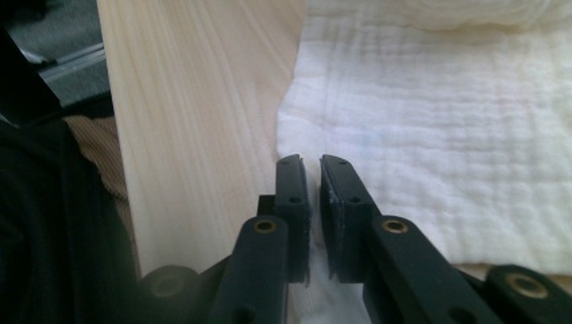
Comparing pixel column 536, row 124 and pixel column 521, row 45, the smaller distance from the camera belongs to pixel column 536, row 124.
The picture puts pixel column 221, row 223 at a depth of 11cm.
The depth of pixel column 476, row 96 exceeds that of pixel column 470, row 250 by 3cm.
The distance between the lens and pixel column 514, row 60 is 12cm.
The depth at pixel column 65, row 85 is 110cm.
